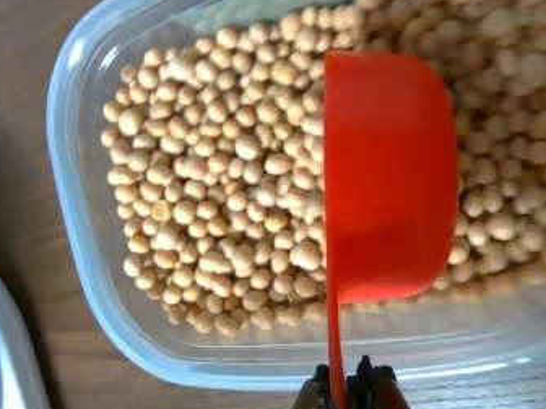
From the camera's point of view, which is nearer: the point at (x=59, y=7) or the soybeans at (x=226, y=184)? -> soybeans at (x=226, y=184)
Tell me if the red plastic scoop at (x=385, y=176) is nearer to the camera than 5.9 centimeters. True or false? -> false
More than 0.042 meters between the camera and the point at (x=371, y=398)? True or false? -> true
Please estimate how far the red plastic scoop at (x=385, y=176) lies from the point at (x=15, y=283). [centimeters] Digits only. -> 27.0
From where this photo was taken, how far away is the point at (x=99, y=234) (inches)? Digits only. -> 6.9
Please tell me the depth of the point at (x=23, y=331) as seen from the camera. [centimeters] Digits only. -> 30.0
